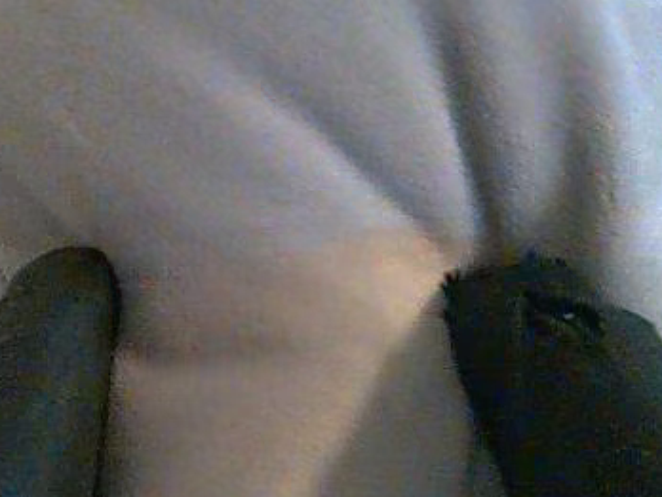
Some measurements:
depth to the surface at 284,231 ... 0.091 metres
point-to-point distance the surface at 284,231–the surface at 571,421 ... 0.036 metres
the surface at 16,383 range from camera ... 0.069 metres
measured depth of the surface at 40,56 ... 0.088 metres
depth to the surface at 571,421 ... 0.077 metres
the surface at 326,358 z-depth ... 0.090 metres
range to the surface at 299,181 ... 0.090 metres
